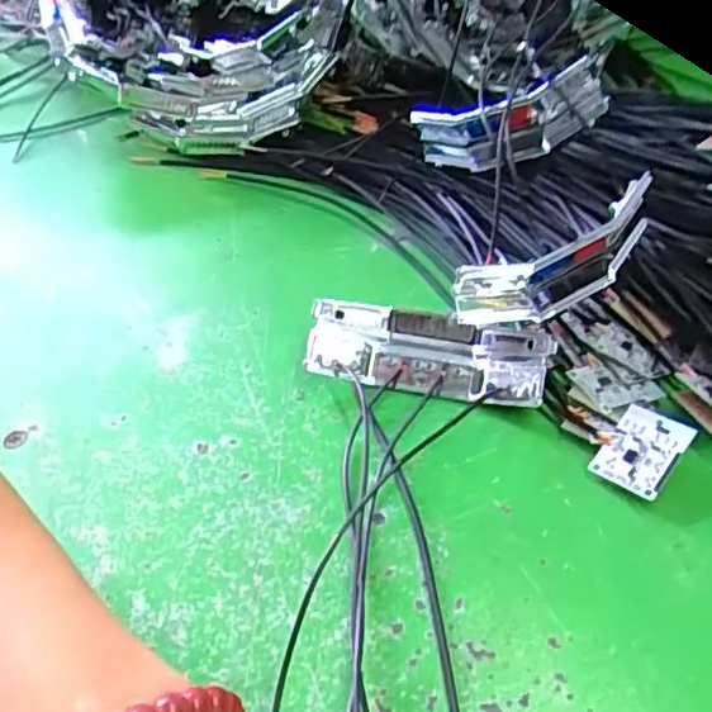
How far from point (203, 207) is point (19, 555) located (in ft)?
0.888

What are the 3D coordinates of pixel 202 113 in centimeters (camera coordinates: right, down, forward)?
(-9.2, -14.5, 43.9)

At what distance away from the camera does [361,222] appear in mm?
395

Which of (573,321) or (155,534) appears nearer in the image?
(155,534)

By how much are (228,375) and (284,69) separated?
0.219 meters

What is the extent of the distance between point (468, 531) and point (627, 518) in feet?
0.185

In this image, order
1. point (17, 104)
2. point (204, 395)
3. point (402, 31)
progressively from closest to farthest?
point (204, 395) < point (402, 31) < point (17, 104)

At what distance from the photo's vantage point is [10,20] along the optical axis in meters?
0.614

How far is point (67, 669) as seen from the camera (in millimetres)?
152

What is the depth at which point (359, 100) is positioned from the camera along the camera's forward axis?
468 mm

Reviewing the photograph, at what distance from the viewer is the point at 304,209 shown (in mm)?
405

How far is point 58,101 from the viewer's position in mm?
504

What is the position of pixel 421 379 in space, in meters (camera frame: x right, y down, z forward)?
(0.027, 0.010, 0.302)

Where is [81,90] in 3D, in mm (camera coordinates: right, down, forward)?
(-183, -177, 491)

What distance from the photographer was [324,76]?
460 mm

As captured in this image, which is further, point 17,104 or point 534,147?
point 17,104

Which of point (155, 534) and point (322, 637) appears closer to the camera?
point (322, 637)

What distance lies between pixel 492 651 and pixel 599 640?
0.033 m

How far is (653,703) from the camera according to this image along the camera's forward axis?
0.214m

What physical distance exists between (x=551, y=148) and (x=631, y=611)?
22.9 centimetres

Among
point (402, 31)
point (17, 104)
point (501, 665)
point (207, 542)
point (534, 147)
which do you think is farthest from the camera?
point (17, 104)

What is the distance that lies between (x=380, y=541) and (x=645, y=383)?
0.126 m

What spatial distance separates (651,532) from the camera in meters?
0.254
